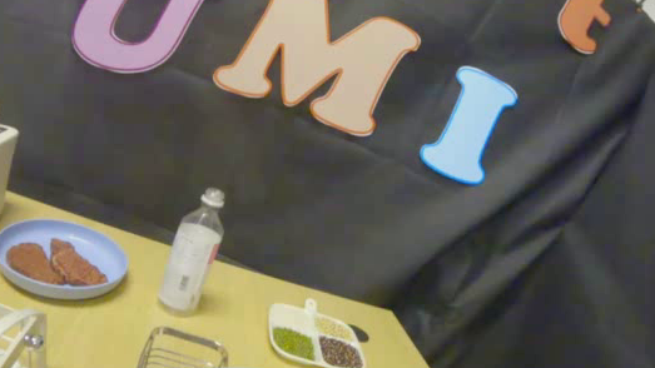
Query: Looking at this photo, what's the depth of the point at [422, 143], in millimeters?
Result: Roughly 898 millimeters.
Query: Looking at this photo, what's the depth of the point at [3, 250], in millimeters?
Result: Roughly 462 millimeters.
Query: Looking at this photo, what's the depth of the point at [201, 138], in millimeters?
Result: Roughly 807 millimeters.
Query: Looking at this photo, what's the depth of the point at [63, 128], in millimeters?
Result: Roughly 741 millimeters.
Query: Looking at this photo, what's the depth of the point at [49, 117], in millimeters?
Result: Roughly 729 millimeters.
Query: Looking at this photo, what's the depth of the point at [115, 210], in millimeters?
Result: Roughly 793 millimeters.
